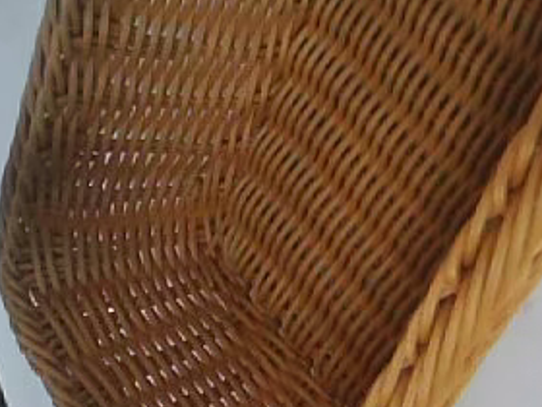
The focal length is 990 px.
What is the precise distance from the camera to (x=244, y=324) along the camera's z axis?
0.382 meters

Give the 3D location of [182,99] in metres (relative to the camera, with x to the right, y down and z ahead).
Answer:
(-0.031, -0.037, 0.368)

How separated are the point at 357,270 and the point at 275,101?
2.84 inches

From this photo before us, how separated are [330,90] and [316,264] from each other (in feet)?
0.209

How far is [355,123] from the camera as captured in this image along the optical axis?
34.6 cm

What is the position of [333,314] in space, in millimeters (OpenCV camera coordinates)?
(23, 40, 359)

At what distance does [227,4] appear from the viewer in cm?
35.3

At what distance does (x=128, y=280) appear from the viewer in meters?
0.384

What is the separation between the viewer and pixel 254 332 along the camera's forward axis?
1.246 feet

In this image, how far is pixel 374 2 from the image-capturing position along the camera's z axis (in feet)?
1.097

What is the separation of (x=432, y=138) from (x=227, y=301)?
4.53 inches

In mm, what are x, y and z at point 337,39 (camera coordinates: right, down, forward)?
(23, -57, 348)

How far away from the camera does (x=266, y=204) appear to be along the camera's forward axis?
0.383m

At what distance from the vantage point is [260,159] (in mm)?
384

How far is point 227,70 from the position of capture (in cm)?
36.8
